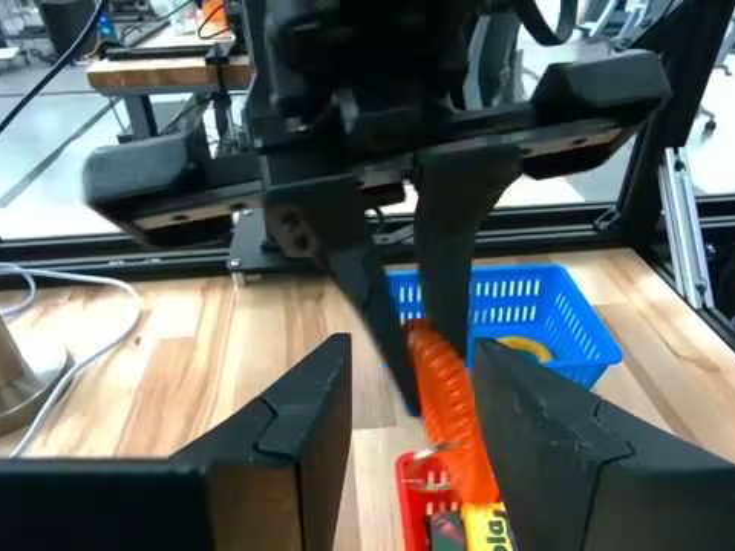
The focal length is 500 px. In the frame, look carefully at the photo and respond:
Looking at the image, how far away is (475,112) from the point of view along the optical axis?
0.530 ft

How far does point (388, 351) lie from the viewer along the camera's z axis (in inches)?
5.94

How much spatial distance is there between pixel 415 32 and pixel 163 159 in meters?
0.082

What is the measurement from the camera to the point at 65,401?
0.375 meters

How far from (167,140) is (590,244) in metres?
0.488

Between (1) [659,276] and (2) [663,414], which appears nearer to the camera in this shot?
(2) [663,414]

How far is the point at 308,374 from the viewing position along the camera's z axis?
85mm

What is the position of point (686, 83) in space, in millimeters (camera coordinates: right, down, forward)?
(289, -174, 445)

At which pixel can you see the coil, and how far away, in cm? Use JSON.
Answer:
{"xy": [452, 404], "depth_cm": 14.0}

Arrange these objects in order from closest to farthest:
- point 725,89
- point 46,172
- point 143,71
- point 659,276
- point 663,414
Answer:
point 663,414, point 659,276, point 143,71, point 46,172, point 725,89

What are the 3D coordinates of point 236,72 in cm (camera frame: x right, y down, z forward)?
(-37.4, -57.9, 141.4)

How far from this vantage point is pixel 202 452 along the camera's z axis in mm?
60

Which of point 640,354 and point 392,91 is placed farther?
point 640,354

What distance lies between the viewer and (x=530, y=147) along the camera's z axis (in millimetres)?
168

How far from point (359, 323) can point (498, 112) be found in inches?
11.92

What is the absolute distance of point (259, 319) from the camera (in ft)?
1.485

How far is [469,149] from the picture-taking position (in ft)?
0.475

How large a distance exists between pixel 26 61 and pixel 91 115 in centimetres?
144.4
